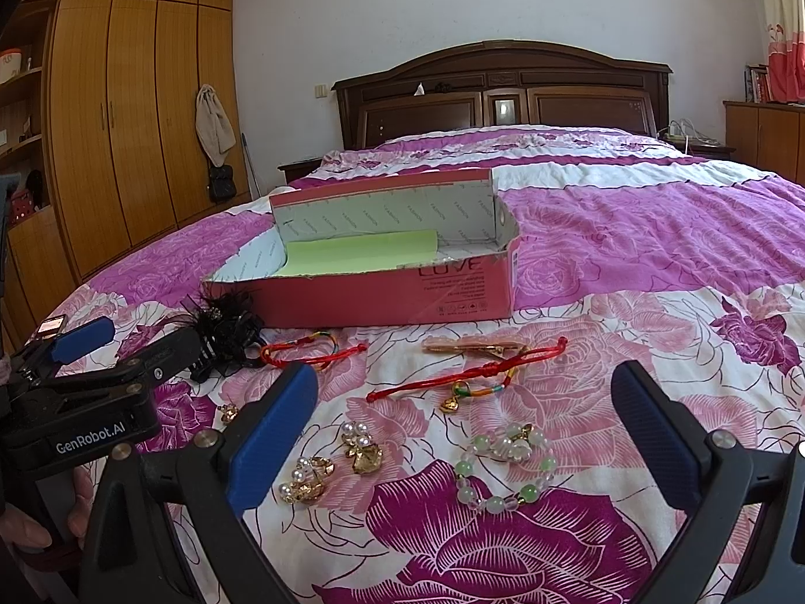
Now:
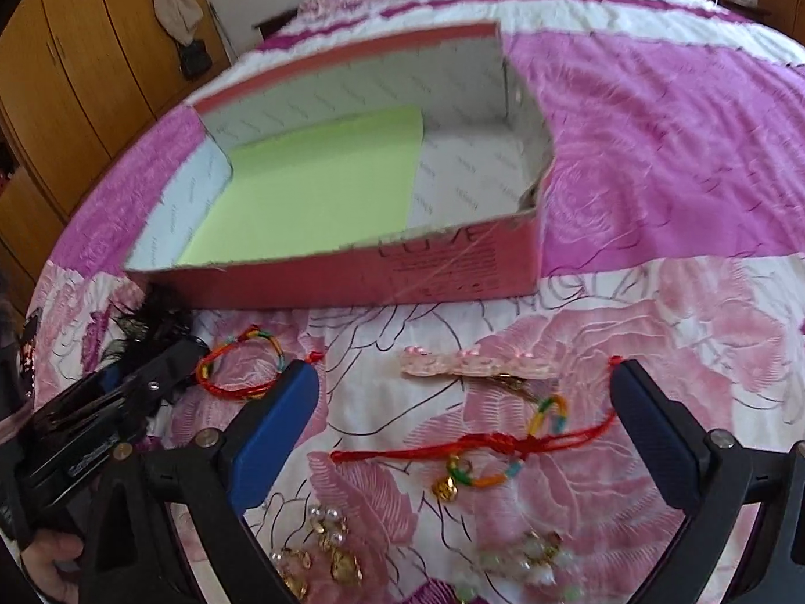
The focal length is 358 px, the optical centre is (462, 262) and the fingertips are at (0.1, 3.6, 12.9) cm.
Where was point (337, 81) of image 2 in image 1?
[382, 202]
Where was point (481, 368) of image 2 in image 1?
[475, 346]
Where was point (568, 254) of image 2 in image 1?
[532, 300]
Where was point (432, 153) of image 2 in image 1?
[443, 255]
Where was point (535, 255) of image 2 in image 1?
[508, 290]
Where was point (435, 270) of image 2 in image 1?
[449, 290]
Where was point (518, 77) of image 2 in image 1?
[503, 206]
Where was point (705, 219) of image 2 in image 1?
[625, 274]
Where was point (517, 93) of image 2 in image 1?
[502, 216]
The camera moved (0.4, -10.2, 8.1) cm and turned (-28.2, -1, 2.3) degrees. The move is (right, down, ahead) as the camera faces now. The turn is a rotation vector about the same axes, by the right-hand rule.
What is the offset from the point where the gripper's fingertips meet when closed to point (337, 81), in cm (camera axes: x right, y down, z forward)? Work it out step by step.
Match in image 1: (382, 202)
Lens distortion: too large to triangulate
Depth by eye: about 23.0 cm
Right of the camera: about -9.4 cm
Down from the camera: about -13.6 cm
From the fingertips = (right, down, depth) - fingertips = (-9.4, -13.6, 23.0) - (0.1, 3.6, 12.9) = (-9.5, -17.2, 10.1) cm
Would the fingertips close on that exact spot? no
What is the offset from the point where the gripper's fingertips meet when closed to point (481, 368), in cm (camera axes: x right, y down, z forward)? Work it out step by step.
Match in image 1: (475, 346)
Lens distortion: small
Corrected for the turn = (475, 346) rotated by (28.2, 1, -2.3) degrees = (481, 165)
Disparity in y = 165 - 368 = -203 px
Pixels from centre = 165 - 262 = -97 px
Depth = (focal length * move down - pixels from centre * move ahead) / disparity = (358 * (-10.2) - (-97) * 8.1) / (-203) = (-3651.6 - (-785.7)) / (-203) = -2865.9 / (-203) = 14.1 cm
Right of the camera = (x - centre x) * depth / focal length = (481 - 462) * 14.1 / 358 = 0.7 cm
Down from the camera = (y - centre y) * depth / focal length = (368 - 262) * 14.1 / 358 = 4.2 cm
From the fingertips = (right, down, depth) - fingertips = (0.7, 4.2, 14.1) - (0.1, 3.6, 12.9) = (0.6, 0.6, 1.2) cm
Would the fingertips close on that exact spot? maybe
